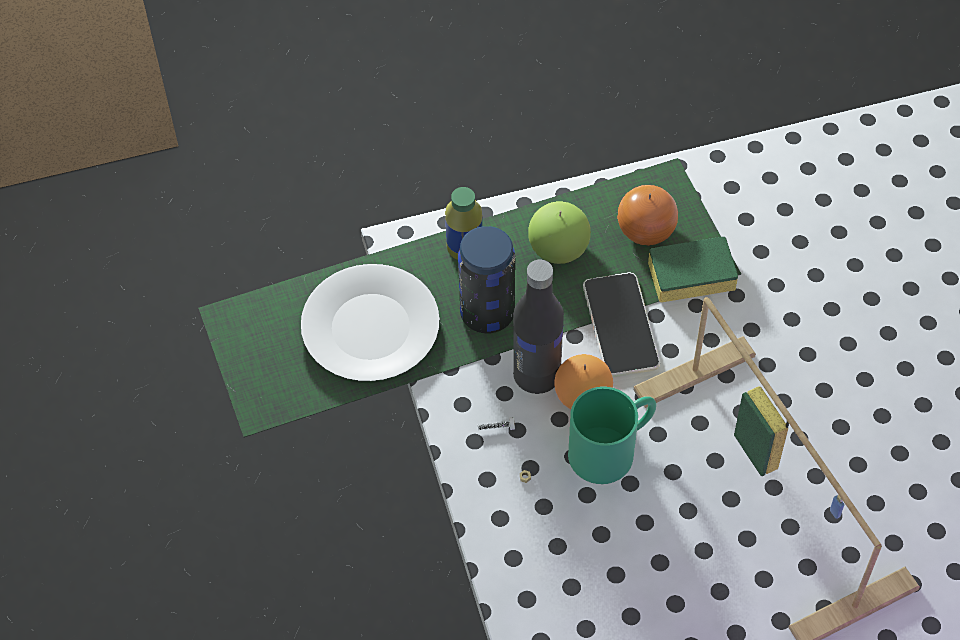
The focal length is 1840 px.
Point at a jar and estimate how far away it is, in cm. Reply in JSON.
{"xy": [486, 279], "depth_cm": 224.0}
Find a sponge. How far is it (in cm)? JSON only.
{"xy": [692, 269], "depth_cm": 236.0}
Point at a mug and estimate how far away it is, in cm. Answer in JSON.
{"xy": [605, 426], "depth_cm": 226.9}
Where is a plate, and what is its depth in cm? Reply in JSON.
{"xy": [370, 322], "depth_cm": 235.6}
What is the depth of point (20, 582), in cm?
306.7
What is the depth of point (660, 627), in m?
2.13
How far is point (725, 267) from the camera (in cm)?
236.1
